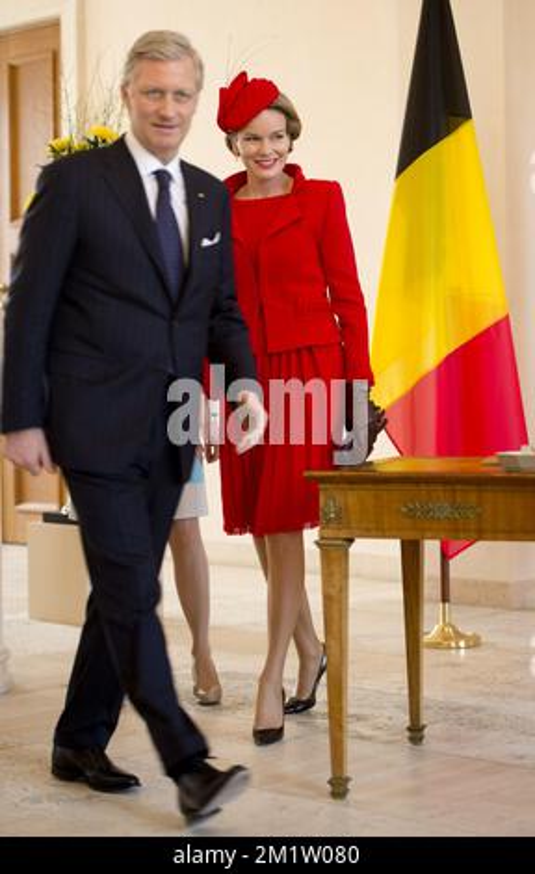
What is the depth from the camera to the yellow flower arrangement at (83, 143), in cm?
584.6
